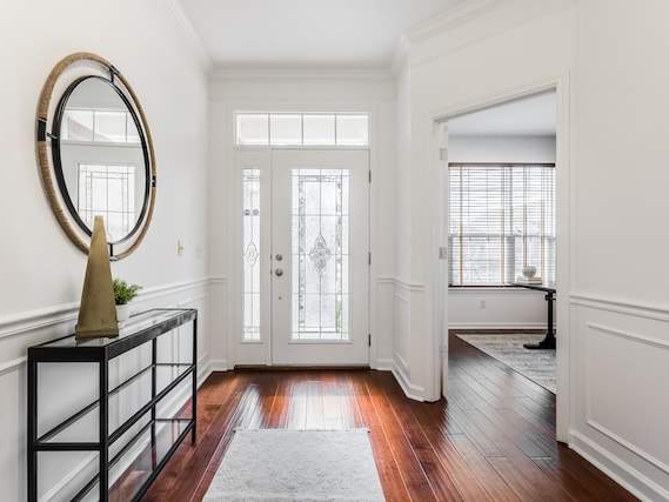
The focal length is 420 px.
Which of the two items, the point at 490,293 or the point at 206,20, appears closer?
the point at 206,20

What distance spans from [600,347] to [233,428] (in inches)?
86.8

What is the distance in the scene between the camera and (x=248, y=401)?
3147mm

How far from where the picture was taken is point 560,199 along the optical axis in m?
2.47

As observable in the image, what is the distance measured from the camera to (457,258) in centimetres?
595

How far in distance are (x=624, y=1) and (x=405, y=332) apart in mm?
2558

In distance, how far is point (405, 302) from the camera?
3519mm

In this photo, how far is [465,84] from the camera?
2944 millimetres

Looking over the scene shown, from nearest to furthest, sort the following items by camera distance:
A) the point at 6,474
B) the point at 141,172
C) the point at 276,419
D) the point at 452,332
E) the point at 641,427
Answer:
the point at 6,474 < the point at 641,427 < the point at 141,172 < the point at 276,419 < the point at 452,332

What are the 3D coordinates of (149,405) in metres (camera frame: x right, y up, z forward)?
(-0.85, -0.71, 1.91)

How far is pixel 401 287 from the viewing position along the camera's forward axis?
12.0 feet

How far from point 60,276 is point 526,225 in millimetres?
5751

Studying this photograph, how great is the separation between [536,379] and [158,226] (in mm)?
3371

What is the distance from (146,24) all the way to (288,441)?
2616 millimetres

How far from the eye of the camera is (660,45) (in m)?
1.85

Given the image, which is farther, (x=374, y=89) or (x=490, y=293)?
(x=490, y=293)

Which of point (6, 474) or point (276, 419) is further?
point (276, 419)

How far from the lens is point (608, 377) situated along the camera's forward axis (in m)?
2.15

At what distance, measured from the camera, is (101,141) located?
1916mm

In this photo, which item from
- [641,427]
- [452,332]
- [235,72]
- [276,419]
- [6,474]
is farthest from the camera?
[452,332]

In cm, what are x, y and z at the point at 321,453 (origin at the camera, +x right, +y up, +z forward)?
(-7, -113, 233)

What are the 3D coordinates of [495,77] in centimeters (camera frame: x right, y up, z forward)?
(107, 116, 277)

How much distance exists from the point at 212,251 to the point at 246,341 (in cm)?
92
